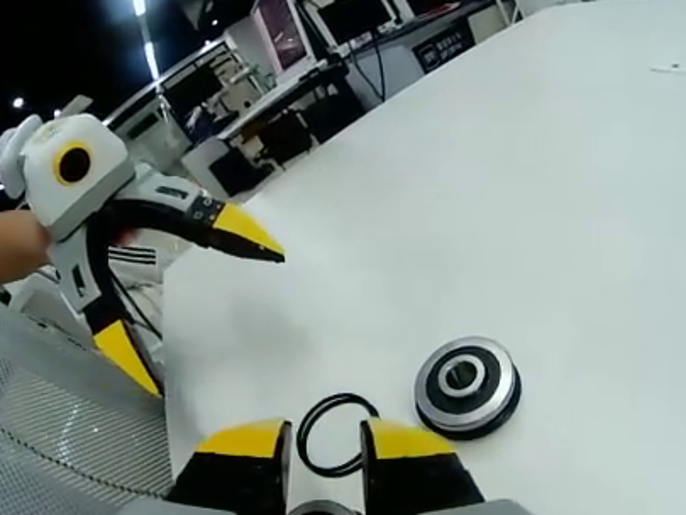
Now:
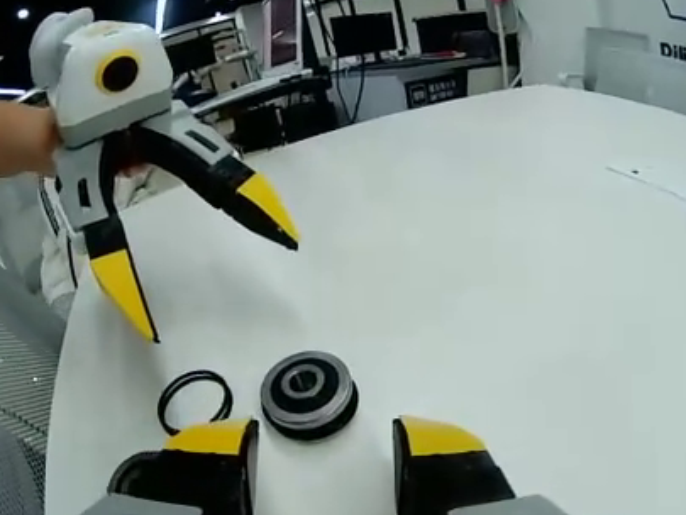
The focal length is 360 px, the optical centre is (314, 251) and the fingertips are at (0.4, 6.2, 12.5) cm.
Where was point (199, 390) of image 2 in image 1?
[340, 416]
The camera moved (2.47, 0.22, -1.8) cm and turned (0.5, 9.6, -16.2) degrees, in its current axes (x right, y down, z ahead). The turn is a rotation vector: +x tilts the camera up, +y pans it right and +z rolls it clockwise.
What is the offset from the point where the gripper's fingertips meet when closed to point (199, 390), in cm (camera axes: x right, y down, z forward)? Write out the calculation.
In image 1: (340, 416)
Lens distortion: too large to triangulate
Estimated depth ≈ 18.2 cm
Right of the camera ≈ -6.4 cm
Down from the camera ≈ 7.7 cm
Offset = (right, down, depth) - fingertips = (-6.4, 7.7, 18.2) - (0.4, 6.2, 12.5) = (-6.8, 1.5, 5.7) cm
Would the fingertips close on that exact spot? no
